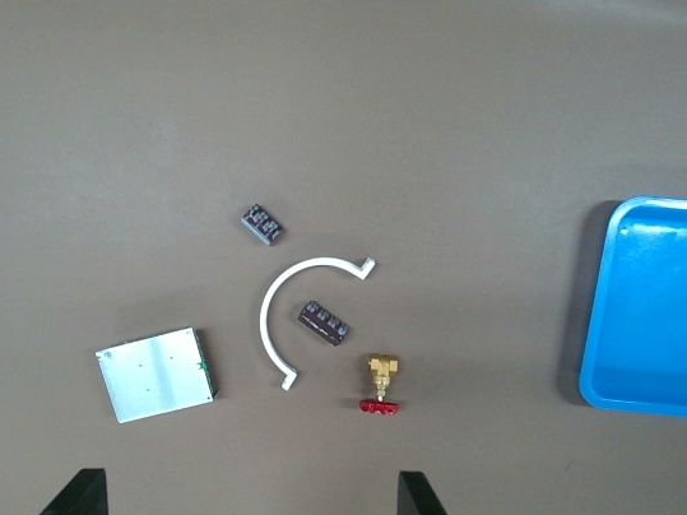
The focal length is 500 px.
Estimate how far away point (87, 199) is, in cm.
63.2
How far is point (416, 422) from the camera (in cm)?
65.7
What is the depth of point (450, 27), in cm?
59.0
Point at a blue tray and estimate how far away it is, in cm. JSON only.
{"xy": [634, 363], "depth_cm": 63.3}
